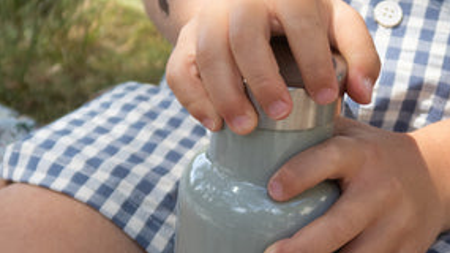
Operator: distance camera the bottle lid
(in m)
Robot: 0.693
